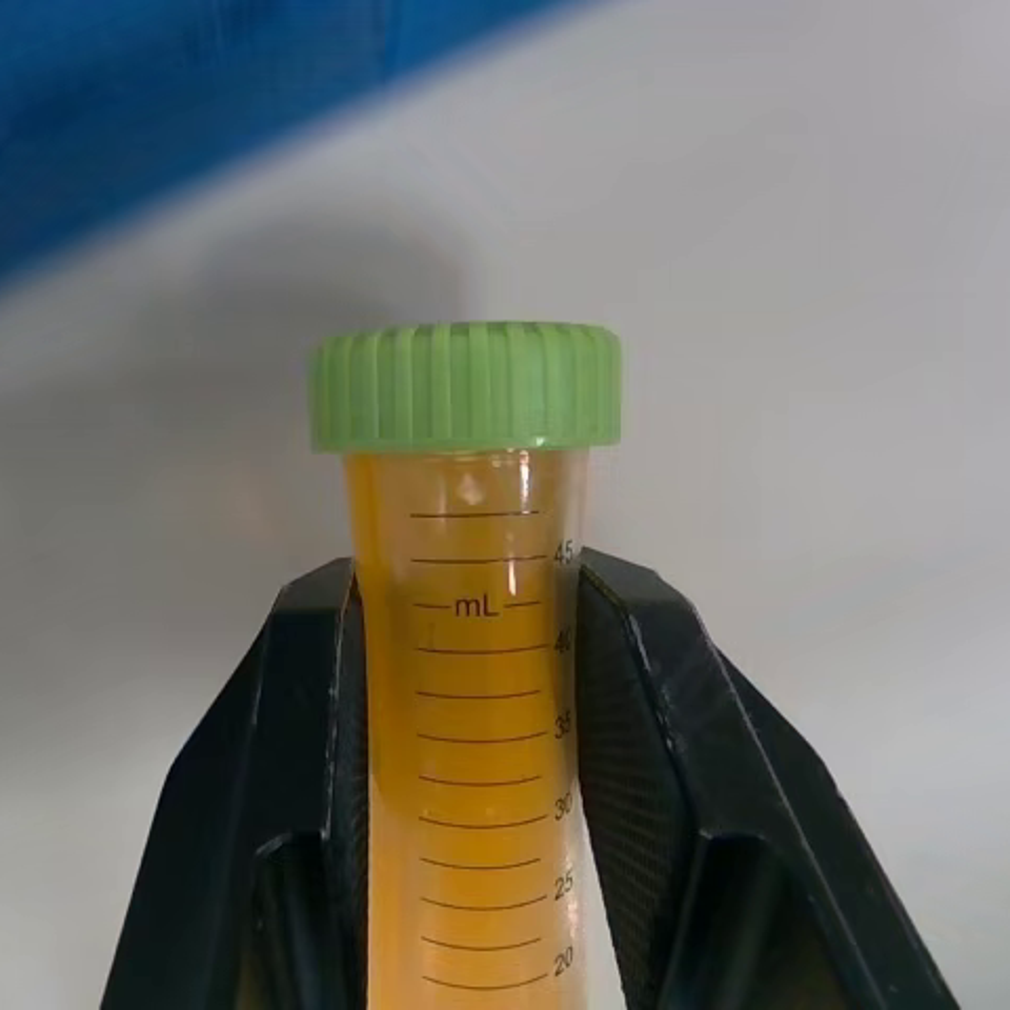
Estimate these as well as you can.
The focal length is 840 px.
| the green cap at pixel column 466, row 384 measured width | 0.012 m |
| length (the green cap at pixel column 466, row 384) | 0.033 m |
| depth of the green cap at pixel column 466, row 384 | 0.079 m |
